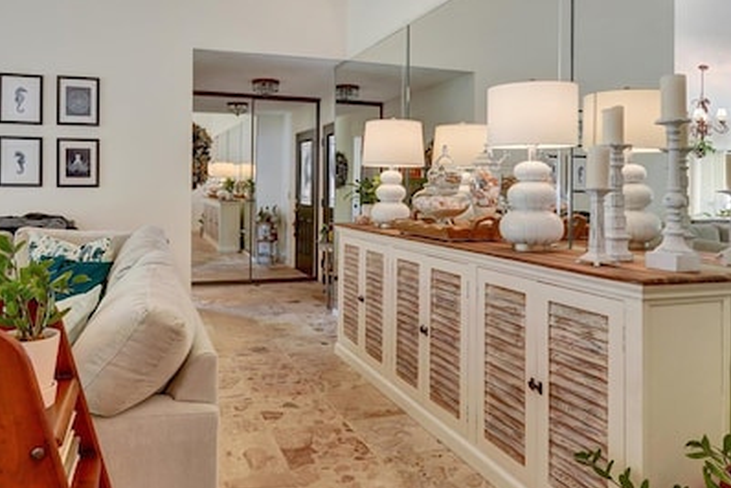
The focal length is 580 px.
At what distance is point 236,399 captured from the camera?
3243 mm

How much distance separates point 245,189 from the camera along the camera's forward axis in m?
7.28

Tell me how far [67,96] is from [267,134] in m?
2.96

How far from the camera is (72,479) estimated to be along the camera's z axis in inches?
44.4

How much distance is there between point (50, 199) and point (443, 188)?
11.2ft

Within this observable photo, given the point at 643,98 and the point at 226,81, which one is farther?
the point at 226,81

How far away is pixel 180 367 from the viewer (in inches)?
64.0

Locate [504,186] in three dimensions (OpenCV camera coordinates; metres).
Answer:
(0.72, -0.31, 3.12)

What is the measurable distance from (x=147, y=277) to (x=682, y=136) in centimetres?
178

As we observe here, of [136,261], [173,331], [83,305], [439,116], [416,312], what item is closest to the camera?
[173,331]

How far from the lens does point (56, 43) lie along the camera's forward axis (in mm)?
4529

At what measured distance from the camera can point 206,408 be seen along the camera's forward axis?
1596 mm

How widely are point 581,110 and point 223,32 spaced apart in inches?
138

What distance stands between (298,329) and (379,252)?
169 cm

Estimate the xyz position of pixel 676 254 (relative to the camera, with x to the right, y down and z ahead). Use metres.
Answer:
(0.91, 0.02, 1.80)

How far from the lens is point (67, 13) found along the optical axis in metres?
4.53

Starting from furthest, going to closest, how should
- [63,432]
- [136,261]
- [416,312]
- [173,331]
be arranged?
[416,312] → [136,261] → [173,331] → [63,432]

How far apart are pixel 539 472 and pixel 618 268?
788mm

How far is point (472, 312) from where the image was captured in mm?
2501

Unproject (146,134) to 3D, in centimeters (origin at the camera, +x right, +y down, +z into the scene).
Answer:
(-190, -95, 484)

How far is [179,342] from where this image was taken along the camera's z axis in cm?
151

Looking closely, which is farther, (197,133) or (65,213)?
(197,133)

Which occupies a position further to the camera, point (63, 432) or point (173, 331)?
point (173, 331)
